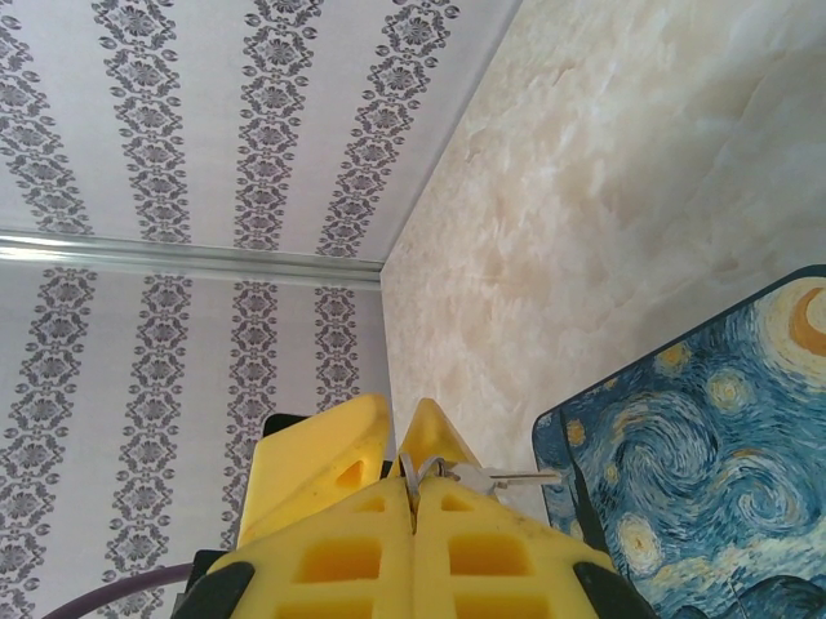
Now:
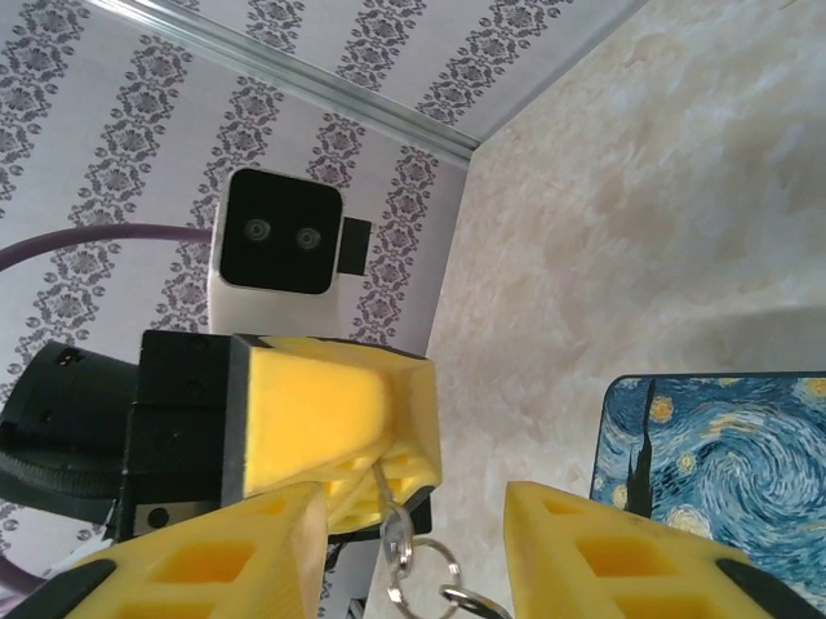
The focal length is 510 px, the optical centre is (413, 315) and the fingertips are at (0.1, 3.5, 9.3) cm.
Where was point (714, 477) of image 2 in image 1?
[635, 476]
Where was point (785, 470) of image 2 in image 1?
[678, 441]
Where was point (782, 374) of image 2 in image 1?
[643, 359]
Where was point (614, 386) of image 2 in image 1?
[536, 429]
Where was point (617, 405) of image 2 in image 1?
[544, 446]
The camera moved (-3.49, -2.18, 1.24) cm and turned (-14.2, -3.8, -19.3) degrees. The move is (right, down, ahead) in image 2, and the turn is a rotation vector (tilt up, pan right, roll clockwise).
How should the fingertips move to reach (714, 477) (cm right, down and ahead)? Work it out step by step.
Match in image 1: (635, 476)
Lens distortion: small
Without the rotation = (635, 476) rotated by (14.2, 3.8, 19.3) degrees = (617, 416)
Parallax in x = 617 - 714 = -97 px
Pixels from centre = 617 - 413 = 204 px
Depth = (focal length · move right - pixels from centre · move ahead) / parallax = (510 · (-3.49) - 204 · 1.24) / (-97) = (-1779.9 - 252.96) / (-97) = -2032.86 / (-97) = 21.0 cm
Right of the camera ≈ 12.6 cm
Down from the camera ≈ 6.8 cm
From the fingertips = (right, down, depth) - fingertips = (12.6, 6.8, 21.0) - (0.1, 3.5, 9.3) = (12.5, 3.3, 11.7) cm
Between the fingers? no
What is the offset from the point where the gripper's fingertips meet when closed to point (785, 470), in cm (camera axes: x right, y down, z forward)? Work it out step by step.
Match in image 1: (678, 441)
Lens distortion: small
Without the rotation = (678, 441) rotated by (14.2, 3.8, 19.3) degrees = (672, 400)
Parallax in x = 672 - 785 = -113 px
Pixels from centre = 672 - 413 = 259 px
Depth = (focal length · move right - pixels from centre · move ahead) / parallax = (510 · (-3.49) - 259 · 1.24) / (-113) = (-1779.9 - 321.16) / (-113) = -2101.06 / (-113) = 18.6 cm
Right of the camera ≈ 13.8 cm
Down from the camera ≈ 5.7 cm
From the fingertips = (right, down, depth) - fingertips = (13.8, 5.7, 18.6) - (0.1, 3.5, 9.3) = (13.7, 2.2, 9.3) cm
Between the fingers? no
